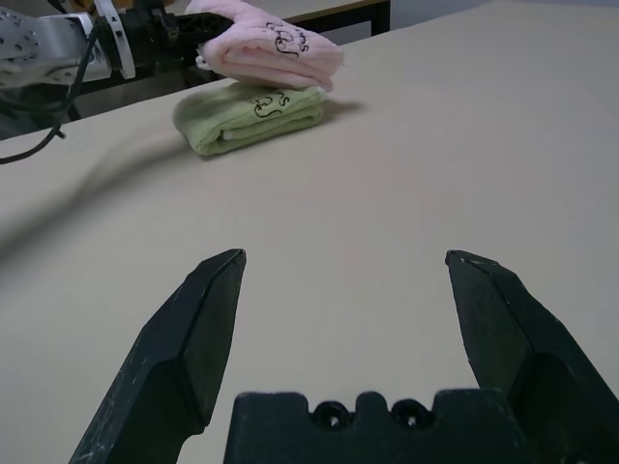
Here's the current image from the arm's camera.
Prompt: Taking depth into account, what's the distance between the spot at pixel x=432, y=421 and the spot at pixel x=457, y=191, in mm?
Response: Estimated: 312 millimetres.

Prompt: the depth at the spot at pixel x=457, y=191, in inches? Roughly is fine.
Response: About 13 inches from the camera.

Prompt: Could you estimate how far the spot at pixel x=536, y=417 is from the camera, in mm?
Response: Roughly 79 millimetres from the viewpoint.

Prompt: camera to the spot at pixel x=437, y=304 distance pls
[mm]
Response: Roughly 239 millimetres from the viewpoint.

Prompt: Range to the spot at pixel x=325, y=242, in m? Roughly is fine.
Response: About 0.29 metres.

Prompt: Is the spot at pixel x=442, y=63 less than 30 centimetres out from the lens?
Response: No.

